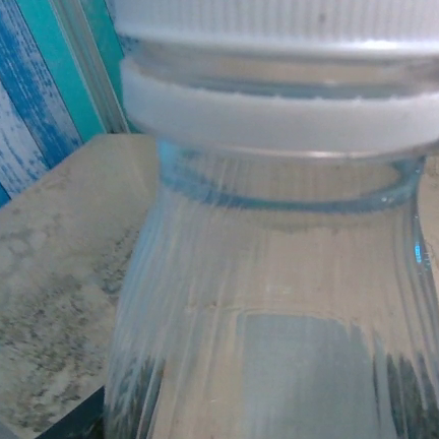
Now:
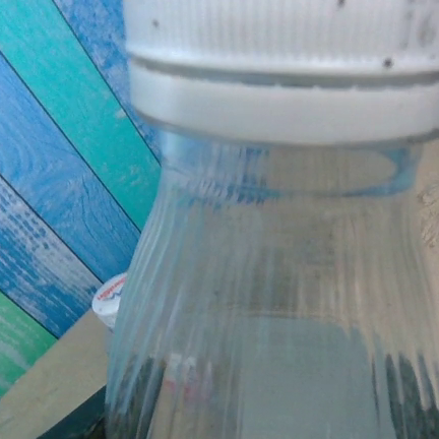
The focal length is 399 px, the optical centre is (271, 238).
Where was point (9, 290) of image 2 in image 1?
out of view
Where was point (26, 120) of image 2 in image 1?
out of view
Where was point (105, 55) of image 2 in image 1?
out of view
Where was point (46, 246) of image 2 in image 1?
out of view
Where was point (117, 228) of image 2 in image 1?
out of view
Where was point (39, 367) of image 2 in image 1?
out of view
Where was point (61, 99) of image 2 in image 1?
out of view
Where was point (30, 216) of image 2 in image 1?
out of view
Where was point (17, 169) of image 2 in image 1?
out of view
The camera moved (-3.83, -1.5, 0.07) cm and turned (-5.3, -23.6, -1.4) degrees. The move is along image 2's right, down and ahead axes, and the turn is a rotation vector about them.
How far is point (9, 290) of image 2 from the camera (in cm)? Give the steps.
In image 1: out of view, so can't triangulate
Depth ≈ 50.2 cm
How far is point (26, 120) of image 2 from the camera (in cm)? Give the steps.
In image 1: out of view, so can't triangulate
Depth ≈ 49.3 cm
